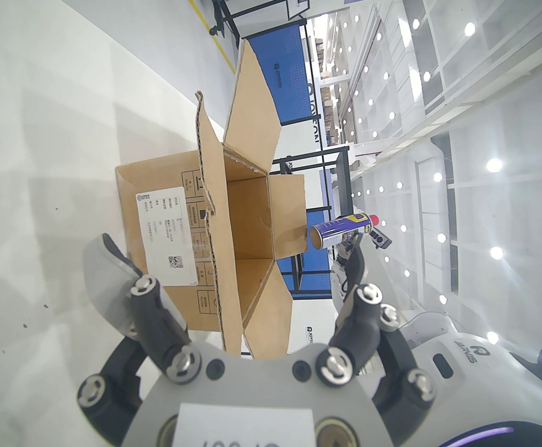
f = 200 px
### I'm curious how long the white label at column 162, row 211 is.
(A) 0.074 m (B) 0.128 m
B

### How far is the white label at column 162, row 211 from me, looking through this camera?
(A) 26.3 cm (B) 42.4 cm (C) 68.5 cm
A

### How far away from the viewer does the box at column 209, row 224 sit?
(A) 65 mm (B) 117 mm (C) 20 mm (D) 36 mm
B

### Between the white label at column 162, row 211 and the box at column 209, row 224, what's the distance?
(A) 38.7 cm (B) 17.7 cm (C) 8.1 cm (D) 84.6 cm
B

